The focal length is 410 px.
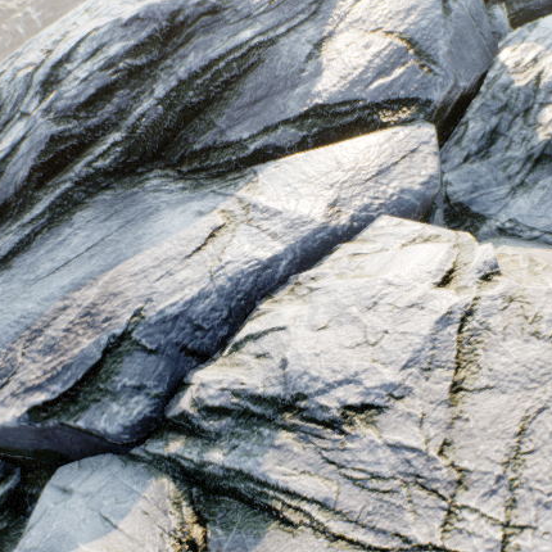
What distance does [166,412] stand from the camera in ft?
17.2

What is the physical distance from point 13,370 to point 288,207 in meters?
4.75

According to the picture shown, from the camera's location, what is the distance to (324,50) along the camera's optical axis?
355 inches

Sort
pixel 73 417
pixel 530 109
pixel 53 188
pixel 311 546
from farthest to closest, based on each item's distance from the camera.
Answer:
1. pixel 53 188
2. pixel 530 109
3. pixel 73 417
4. pixel 311 546

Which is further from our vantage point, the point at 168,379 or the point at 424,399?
the point at 168,379

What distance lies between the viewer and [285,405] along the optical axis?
13.0 ft

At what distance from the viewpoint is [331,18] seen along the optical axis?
31.2 ft

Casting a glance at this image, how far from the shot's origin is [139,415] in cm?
514

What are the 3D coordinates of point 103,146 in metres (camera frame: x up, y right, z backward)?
(2.81, -3.78, -8.87)

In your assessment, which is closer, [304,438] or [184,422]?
[304,438]

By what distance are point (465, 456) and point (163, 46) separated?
10454 millimetres

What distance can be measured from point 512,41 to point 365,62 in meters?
3.80

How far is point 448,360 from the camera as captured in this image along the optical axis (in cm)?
348

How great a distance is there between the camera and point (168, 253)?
658 centimetres

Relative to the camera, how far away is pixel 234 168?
848 centimetres

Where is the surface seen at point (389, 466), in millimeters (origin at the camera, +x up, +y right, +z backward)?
(-1459, 865, -3168)

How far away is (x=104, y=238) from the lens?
775 centimetres

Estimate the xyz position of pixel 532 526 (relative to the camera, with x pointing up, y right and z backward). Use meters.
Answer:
(-1.53, 1.56, -2.55)

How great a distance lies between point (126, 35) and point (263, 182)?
19.7 feet

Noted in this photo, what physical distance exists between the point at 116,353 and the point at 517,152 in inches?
312

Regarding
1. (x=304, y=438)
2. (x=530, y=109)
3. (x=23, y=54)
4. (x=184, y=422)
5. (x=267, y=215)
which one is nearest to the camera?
(x=304, y=438)

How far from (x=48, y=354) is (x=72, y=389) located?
803 mm

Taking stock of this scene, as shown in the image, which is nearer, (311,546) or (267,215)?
(311,546)
